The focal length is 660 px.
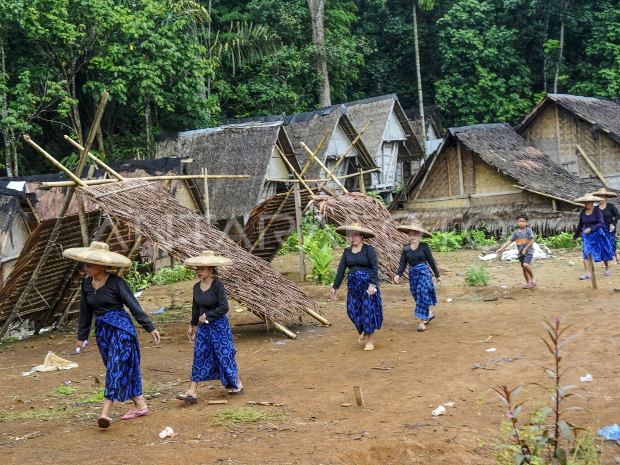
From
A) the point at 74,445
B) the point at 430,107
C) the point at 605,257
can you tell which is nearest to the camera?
the point at 74,445

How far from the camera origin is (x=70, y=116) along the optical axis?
19.3m

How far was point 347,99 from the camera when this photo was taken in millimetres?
31619

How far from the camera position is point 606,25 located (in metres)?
26.9

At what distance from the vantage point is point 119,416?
18.9 feet

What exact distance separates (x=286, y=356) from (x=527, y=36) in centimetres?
2568

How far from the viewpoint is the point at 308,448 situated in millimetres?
4727

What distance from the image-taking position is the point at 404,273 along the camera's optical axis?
39.8 ft

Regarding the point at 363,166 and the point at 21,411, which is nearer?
the point at 21,411

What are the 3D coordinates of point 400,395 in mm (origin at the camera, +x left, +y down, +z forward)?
(-804, 1452, 5919)

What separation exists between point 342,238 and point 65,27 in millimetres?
9404

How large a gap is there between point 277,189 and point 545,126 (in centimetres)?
876

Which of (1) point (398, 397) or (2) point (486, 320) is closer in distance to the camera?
(1) point (398, 397)

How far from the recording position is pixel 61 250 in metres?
8.89

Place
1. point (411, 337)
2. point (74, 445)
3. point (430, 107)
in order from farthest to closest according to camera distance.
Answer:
point (430, 107), point (411, 337), point (74, 445)

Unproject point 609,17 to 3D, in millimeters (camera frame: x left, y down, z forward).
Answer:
(-12002, -8622, 26846)

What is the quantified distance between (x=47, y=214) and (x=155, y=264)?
2996 millimetres

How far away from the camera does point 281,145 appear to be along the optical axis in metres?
20.1

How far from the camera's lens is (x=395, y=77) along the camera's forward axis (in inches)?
1267

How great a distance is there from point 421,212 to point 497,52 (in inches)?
451

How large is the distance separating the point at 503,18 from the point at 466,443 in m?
27.8

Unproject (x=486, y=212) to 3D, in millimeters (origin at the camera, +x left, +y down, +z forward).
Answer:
(-4864, -539, 18441)

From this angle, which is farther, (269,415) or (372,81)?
(372,81)
